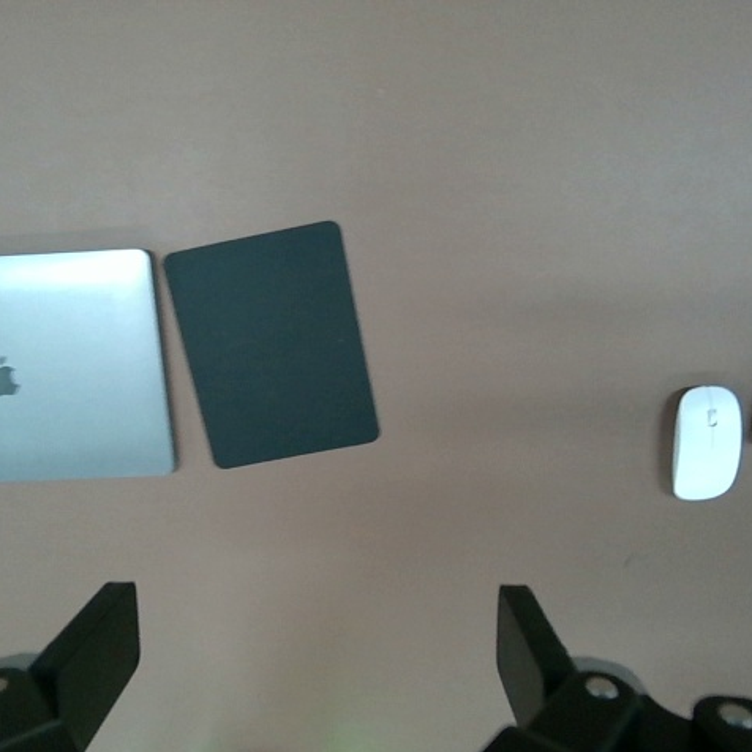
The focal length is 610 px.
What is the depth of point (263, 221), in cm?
54.3
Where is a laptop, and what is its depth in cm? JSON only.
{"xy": [8, 367], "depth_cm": 56.1}
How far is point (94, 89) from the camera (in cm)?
51.9
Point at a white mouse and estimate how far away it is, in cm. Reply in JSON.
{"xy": [710, 430], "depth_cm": 55.9}
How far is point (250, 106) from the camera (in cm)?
52.2
